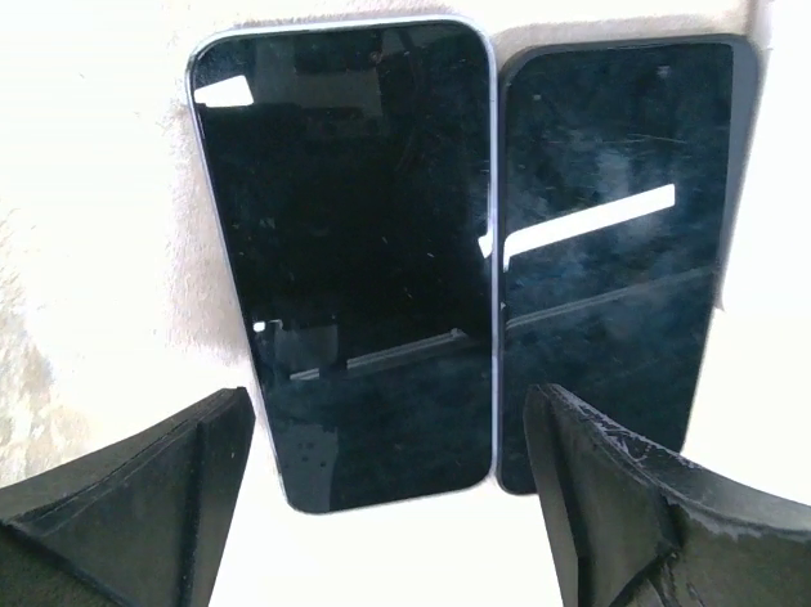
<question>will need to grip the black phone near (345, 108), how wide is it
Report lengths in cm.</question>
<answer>6.6</answer>
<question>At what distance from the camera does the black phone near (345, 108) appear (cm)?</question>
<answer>12.8</answer>
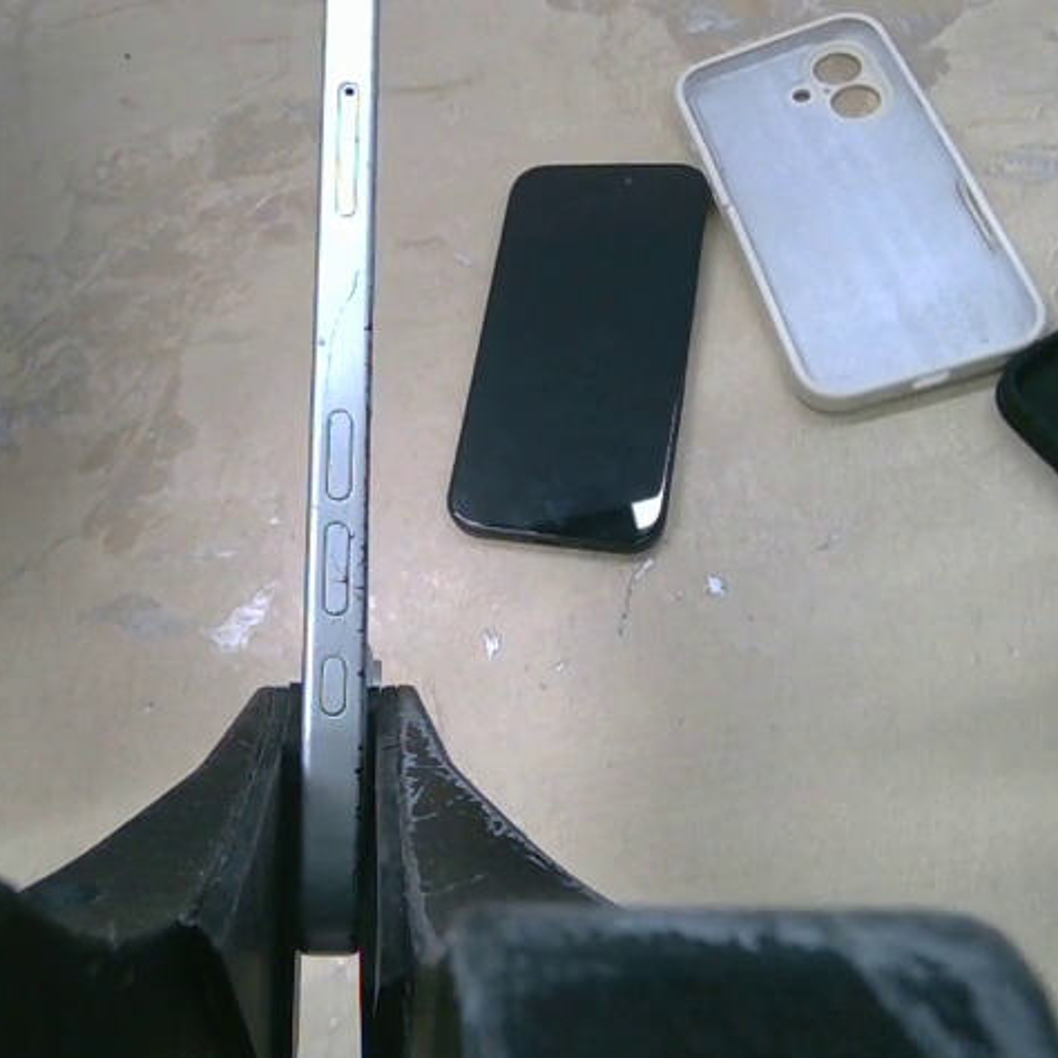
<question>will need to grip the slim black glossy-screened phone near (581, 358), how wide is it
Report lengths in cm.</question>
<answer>7.0</answer>
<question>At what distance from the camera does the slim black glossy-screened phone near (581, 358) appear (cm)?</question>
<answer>32.5</answer>
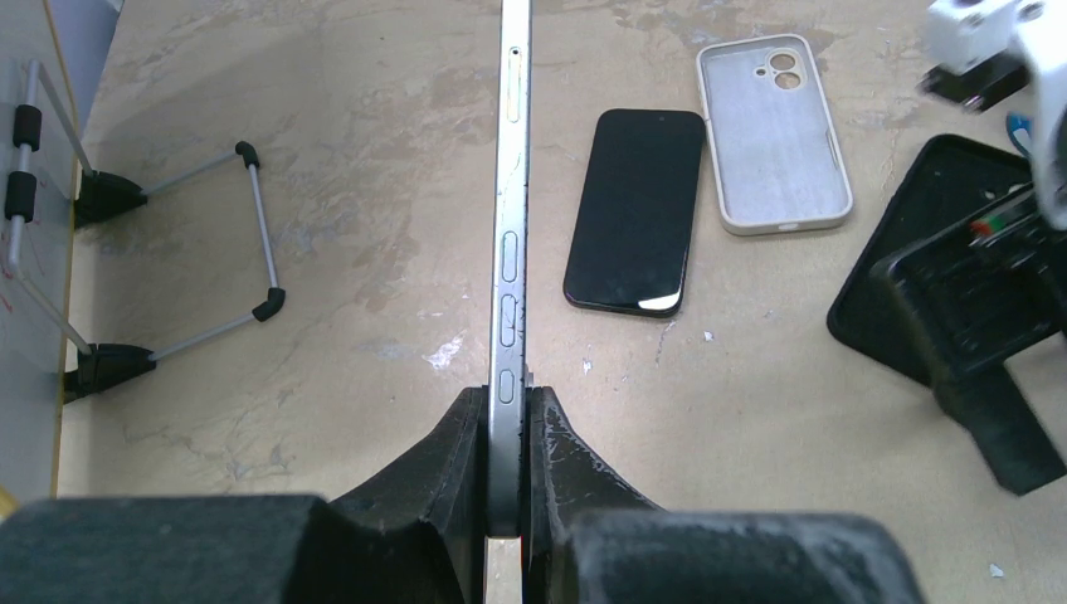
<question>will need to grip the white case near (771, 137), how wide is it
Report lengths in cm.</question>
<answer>7.8</answer>
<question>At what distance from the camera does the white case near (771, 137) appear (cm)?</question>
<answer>34.7</answer>
